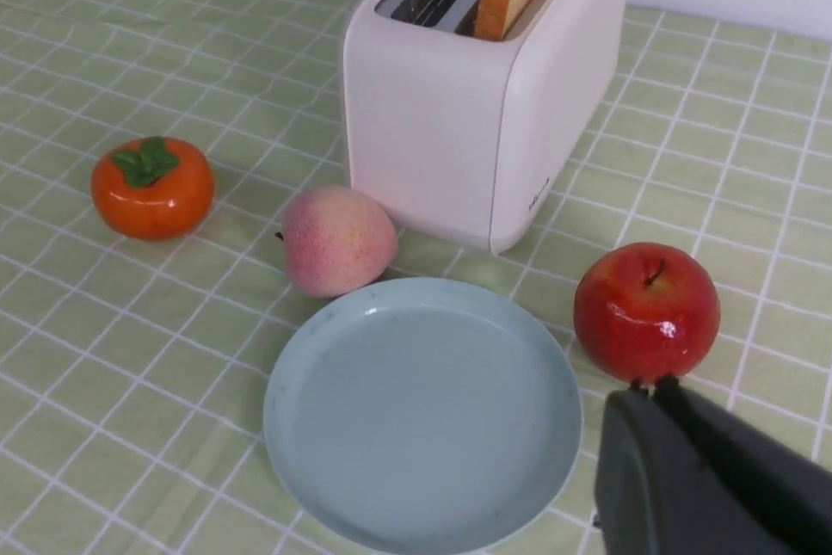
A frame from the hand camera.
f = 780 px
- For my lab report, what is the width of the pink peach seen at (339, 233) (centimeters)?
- 7.5 centimeters
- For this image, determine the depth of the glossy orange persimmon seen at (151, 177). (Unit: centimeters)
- 56.7 centimeters
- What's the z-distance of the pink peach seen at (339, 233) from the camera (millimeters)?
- 495 millimeters
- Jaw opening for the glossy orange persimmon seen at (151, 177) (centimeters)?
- 8.9 centimeters
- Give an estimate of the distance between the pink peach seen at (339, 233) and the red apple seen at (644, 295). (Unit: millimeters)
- 184 millimeters
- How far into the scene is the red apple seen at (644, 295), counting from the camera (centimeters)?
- 43.2 centimeters
